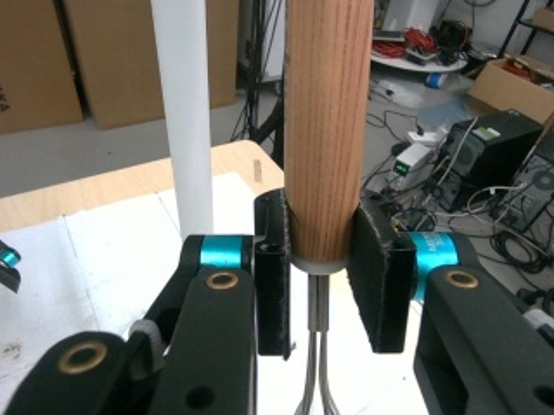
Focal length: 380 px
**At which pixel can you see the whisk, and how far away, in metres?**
(324, 130), 0.08 meters

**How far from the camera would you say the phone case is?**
can't see any phone case

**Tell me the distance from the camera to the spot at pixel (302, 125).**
0.09 meters

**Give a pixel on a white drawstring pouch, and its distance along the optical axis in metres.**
white drawstring pouch not visible

